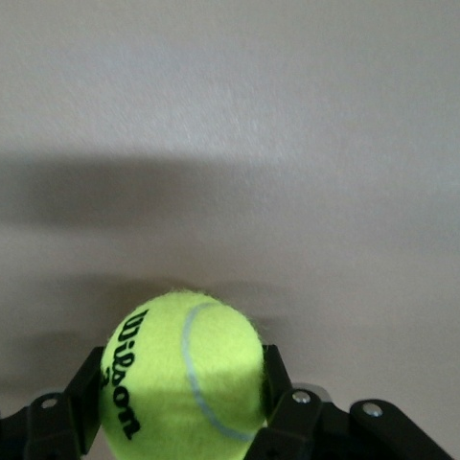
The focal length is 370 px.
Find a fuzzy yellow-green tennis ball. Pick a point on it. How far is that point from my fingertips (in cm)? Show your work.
Where the fingertips would meet: pixel (185, 366), depth ≈ 16.4 cm
Fuzzy yellow-green tennis ball: pixel (183, 358), depth ≈ 12.2 cm
Ahead = object depth - fingertip depth = 12.2 - 16.4 = -4.2 cm
Right of the fingertips ≈ 0.2 cm
Down from the fingertips ≈ -1.8 cm
Straight-line distance = sqrt(ahead^2 + right^2 + down^2) = sqrt((-4.2)^2 + 0.2^2 + (-1.8)^2) = 4.6 cm
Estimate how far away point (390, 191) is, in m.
0.17
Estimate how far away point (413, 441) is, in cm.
9.3
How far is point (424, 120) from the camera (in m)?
0.17
